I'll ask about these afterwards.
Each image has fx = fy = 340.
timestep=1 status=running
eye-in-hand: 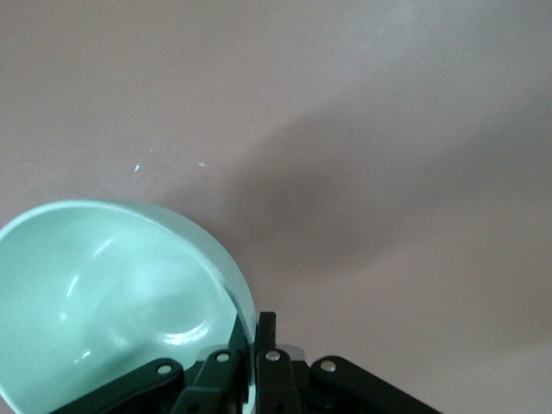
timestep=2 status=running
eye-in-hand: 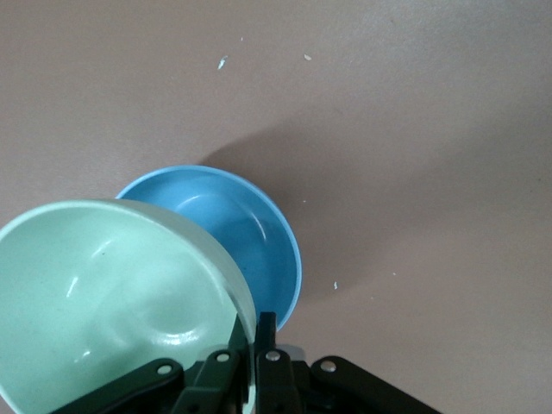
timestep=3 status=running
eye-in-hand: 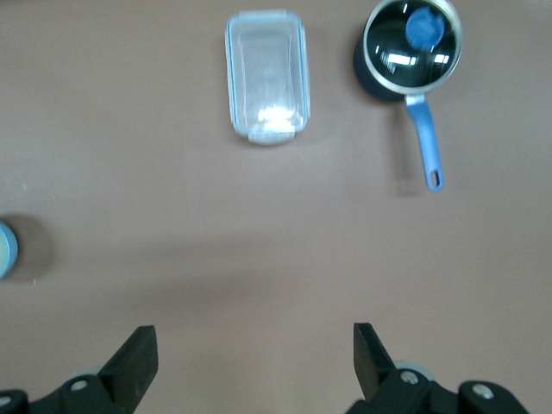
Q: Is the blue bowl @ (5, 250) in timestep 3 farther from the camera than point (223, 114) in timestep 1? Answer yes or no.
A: Yes
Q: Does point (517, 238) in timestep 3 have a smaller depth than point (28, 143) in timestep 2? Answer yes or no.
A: No
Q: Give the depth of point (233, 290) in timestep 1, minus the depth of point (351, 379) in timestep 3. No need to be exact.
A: -0.56 metres
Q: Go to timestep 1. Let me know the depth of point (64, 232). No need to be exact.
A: Approximately 0.16 metres
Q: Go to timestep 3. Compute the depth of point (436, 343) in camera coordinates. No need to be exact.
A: Approximately 0.69 metres
